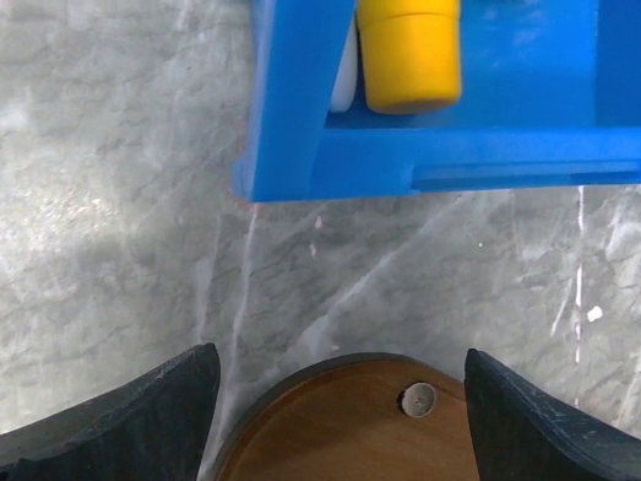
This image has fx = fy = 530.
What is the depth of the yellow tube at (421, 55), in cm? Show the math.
Physical size ≈ 2.8 cm
Opposite edges: (362, 57), (458, 55)
Size in pixels = √((458 − 362)² + (57 − 55)²) = 96 px
Distance = focal length × physical size / size in pixels = 530 × 2.8 / 96 = 15.5 cm
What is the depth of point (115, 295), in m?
0.160
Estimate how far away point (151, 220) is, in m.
0.160
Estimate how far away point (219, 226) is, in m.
0.167
